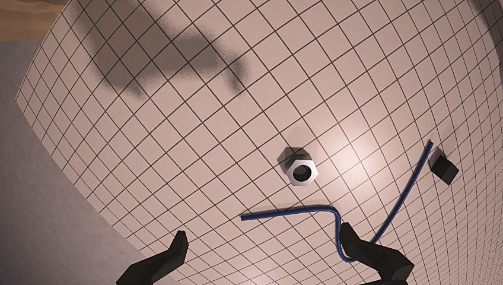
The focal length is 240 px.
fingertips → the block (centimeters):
27.5
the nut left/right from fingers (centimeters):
5.5 to the right
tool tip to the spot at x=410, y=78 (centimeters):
24.1
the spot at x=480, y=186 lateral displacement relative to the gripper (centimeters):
41.3 to the right
